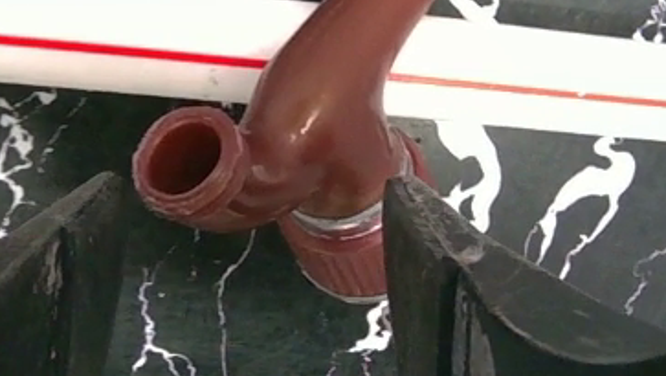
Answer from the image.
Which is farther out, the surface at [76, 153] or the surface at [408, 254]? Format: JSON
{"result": "surface at [76, 153]"}
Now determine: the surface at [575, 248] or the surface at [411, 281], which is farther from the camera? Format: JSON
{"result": "surface at [575, 248]"}
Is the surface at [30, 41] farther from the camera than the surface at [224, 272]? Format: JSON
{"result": false}
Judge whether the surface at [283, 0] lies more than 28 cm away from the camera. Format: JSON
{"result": false}
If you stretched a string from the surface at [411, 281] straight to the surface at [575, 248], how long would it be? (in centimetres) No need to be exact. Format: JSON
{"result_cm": 14}
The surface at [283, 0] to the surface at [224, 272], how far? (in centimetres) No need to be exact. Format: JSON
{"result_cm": 8}
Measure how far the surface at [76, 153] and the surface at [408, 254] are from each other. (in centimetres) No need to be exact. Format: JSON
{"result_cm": 11}
